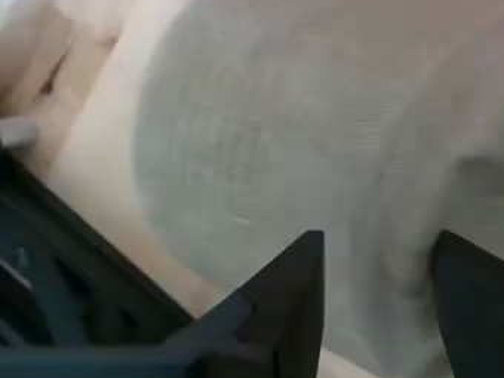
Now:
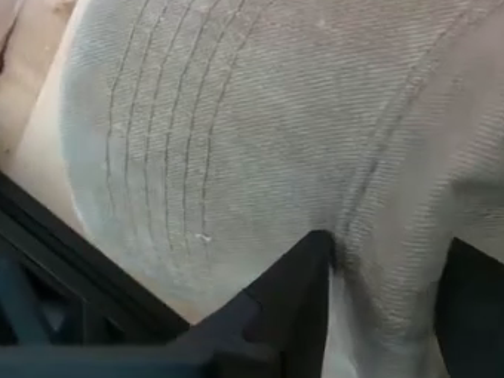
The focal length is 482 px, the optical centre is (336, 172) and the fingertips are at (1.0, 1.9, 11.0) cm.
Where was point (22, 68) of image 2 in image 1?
[68, 91]
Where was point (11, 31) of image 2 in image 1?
[61, 60]
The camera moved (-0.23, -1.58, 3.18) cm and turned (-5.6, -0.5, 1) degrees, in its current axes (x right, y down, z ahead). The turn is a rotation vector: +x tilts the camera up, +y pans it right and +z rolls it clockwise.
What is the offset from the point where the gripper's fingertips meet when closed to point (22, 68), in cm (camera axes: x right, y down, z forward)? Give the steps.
Match in image 1: (68, 91)
Lens distortion: small
Without the rotation = (68, 91) rotated by (5.6, 0.5, -1) degrees = (66, 47)
Shift in x = 66 - 22 = 44 px
Pixels from centre = 66 - 336 = -270 px
Depth = (focal length · move right - pixels from centre · move ahead) / shift = (482 · (-0.23) - (-270) · 3.18) / 44 = (-110.86 - (-858.6)) / 44 = 747.74 / 44 = 17.0 cm
Right of the camera = (x - centre x) · depth / focal length = (22 - 336) · 17.0 / 482 = -11.1 cm
Down from the camera = (y - centre y) · depth / focal length = (68 - 172) · 17.0 / 482 = -3.7 cm
Offset = (right, down, depth) - fingertips = (-11.1, -3.7, 17.0) - (1.0, 1.9, 11.0) = (-12.1, -5.6, 6.0) cm
Would the fingertips close on that exact spot? no
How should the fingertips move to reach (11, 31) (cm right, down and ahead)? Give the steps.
Match in image 1: (61, 60)
Lens distortion: small
Without the rotation = (61, 60) rotated by (5.6, 0.5, -1) degrees = (57, 15)
Shift in x = 57 - 11 = 46 px
Pixels from centre = 57 - 336 = -279 px
Depth = (focal length · move right - pixels from centre · move ahead) / shift = (482 · (-0.23) - (-279) · 3.18) / 46 = (-110.86 - (-887.22)) / 46 = 776.36 / 46 = 16.9 cm
Right of the camera ≈ -11.6 cm
Down from the camera ≈ -5.0 cm
Offset = (right, down, depth) - fingertips = (-11.6, -5.0, 16.9) - (1.0, 1.9, 11.0) = (-12.6, -6.9, 5.9) cm
Would the fingertips close on that exact spot? no
